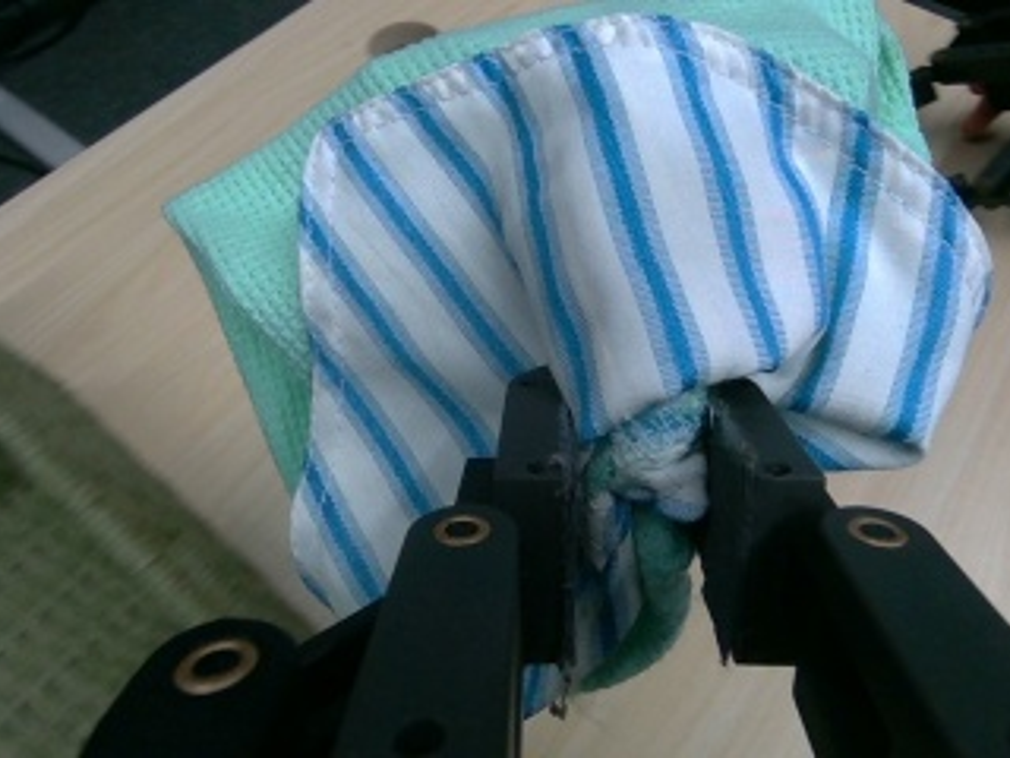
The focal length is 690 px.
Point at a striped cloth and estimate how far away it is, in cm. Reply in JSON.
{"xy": [617, 210], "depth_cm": 8.8}
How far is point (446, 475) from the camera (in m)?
0.112
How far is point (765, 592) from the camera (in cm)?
7.8
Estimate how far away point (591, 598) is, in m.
0.097
